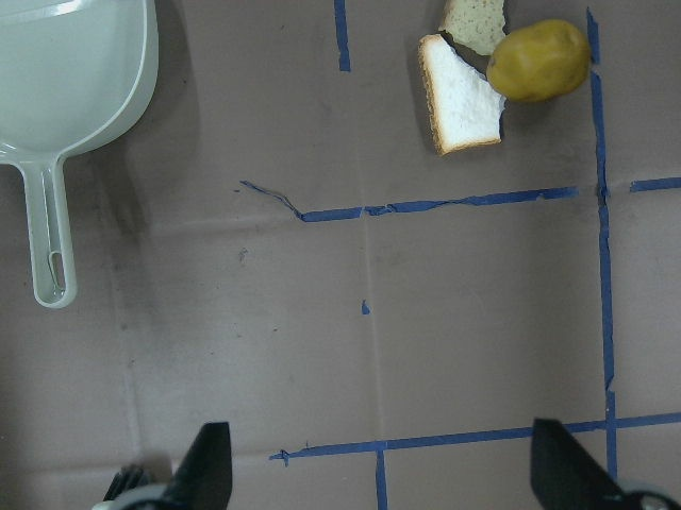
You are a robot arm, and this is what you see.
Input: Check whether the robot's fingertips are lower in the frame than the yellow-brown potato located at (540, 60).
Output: yes
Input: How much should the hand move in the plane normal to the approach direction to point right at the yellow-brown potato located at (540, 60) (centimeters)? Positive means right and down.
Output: 15.2, -19.2
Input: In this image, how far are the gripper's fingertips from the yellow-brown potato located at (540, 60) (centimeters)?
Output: 36.9
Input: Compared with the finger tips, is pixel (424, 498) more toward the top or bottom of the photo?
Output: bottom
